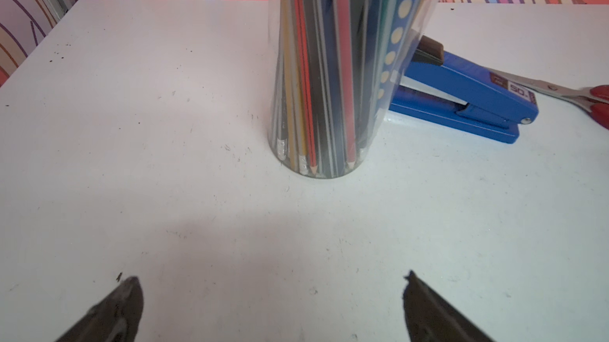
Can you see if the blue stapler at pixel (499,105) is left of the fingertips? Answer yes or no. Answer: No
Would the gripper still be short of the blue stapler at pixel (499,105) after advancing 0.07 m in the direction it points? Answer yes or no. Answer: Yes
